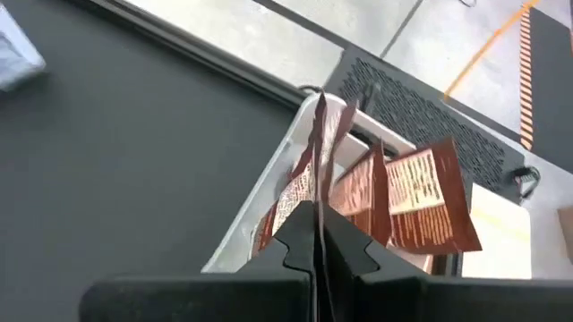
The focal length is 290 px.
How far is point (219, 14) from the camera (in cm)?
146.0
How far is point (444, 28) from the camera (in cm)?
198.1
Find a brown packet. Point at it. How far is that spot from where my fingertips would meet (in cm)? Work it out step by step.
Where the fingertips would meet: pixel (315, 211), depth ≈ 10.9 cm
Brown packet: pixel (432, 226), depth ≈ 20.9 cm
Ahead = object depth − fingertip depth = 20.9 − 10.9 = 10.0 cm
Right of the fingertips ≈ 9.5 cm
Down from the fingertips ≈ 2.8 cm
Straight-line distance = √(ahead² + right² + down²) = √(10.0² + 9.5² + 2.8²) = 14.1 cm
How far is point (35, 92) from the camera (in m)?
0.258
